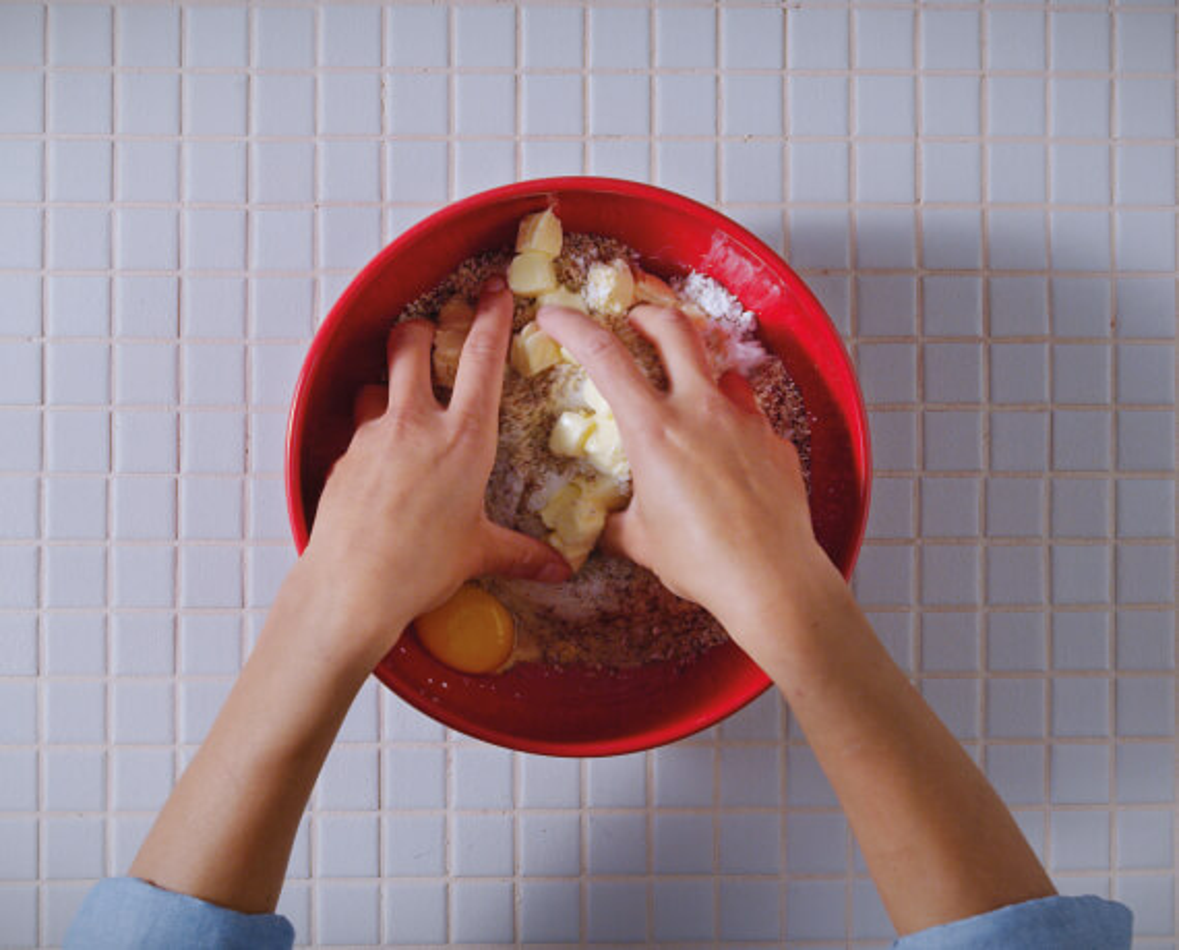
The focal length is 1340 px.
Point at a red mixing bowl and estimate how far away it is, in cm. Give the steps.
Location: (662, 253)
Opposite edges: (576, 179), (596, 754)
Size in pixels = √((596 - 576)² + (754 - 179)²) = 575 px
True size ≈ 24.7 cm
Depth = focal length · true size / size in pixels = 1340 · 24.7 / 575 = 57.6 cm
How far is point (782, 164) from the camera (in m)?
0.629
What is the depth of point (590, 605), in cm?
59.4
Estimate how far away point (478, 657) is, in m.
0.582
